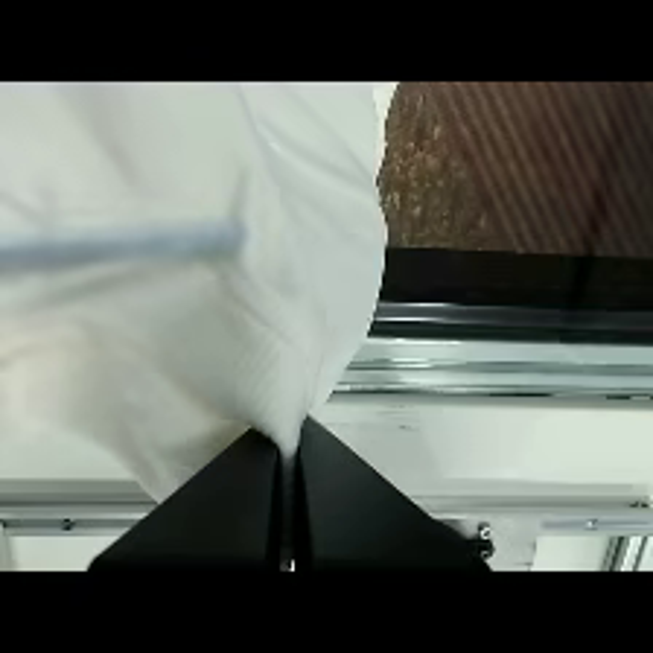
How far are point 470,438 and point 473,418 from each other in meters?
0.016

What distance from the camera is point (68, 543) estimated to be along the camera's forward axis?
476 mm

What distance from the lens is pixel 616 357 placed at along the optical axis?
454 millimetres

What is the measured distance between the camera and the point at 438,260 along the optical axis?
42.1 centimetres

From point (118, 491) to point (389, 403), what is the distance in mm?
199

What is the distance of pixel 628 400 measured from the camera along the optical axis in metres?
0.468

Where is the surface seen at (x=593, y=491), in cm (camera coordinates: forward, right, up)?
(49.4, 23.0, -9.7)

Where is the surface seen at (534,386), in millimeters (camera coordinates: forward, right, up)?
(460, 174, -18)

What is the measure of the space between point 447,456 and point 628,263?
6.80 inches

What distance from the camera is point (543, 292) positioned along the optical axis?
43.3 centimetres

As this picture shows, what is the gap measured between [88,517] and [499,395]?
0.299m

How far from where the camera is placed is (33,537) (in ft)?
1.545

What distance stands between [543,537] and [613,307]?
0.577 ft

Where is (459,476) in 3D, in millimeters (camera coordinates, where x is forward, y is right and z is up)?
(481, 128, -84)

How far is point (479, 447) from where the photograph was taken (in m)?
0.473

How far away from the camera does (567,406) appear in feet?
1.527

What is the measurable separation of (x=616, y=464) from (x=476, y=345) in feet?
0.488

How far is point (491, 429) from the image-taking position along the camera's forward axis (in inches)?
18.44
